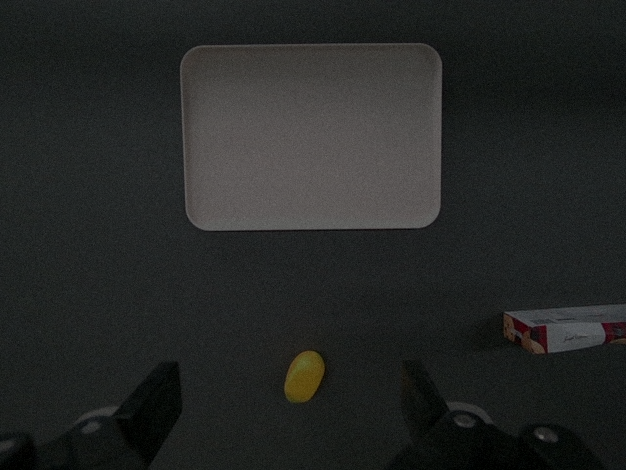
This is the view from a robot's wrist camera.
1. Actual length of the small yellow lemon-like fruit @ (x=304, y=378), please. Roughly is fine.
That's around 8 cm.
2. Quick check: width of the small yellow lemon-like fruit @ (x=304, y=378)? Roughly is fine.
I'd say 5 cm.
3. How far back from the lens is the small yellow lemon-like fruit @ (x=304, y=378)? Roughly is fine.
Its depth is about 53 cm.
